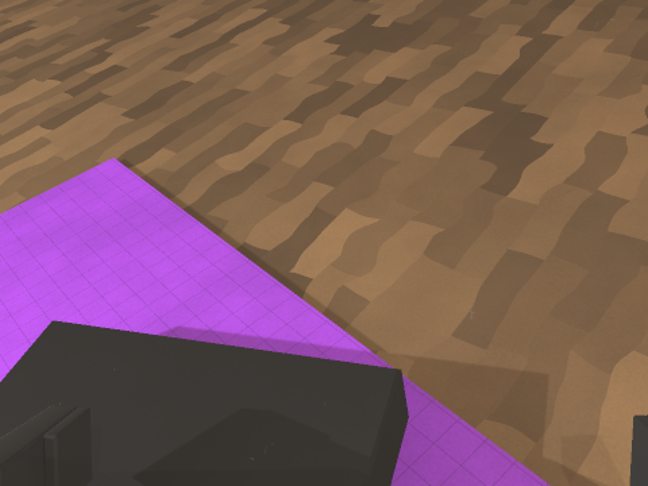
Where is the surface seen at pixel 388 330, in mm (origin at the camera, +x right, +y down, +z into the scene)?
(19, 26, 188)

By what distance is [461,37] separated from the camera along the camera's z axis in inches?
13.30

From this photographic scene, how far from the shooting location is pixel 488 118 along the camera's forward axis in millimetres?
270

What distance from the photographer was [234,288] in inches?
8.28

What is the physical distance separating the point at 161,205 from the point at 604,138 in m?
0.18

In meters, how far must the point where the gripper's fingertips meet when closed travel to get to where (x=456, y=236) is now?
0.10

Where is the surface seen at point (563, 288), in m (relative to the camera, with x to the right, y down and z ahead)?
(0.072, 0.014, 0.188)

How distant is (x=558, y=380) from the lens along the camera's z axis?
163 millimetres

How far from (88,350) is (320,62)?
221 millimetres

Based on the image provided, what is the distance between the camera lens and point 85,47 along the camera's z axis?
0.42 m

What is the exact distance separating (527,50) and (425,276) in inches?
6.61

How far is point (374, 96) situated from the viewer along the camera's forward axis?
0.30 meters

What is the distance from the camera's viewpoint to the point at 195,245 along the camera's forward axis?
0.23m

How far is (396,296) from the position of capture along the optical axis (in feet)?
0.65

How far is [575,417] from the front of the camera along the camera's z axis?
0.15m

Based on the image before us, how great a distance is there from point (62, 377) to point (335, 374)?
7.1 centimetres

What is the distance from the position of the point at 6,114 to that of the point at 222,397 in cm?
28.0

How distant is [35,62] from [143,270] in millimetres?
257

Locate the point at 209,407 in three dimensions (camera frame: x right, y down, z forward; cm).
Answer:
(-2.6, 3.8, 14.9)
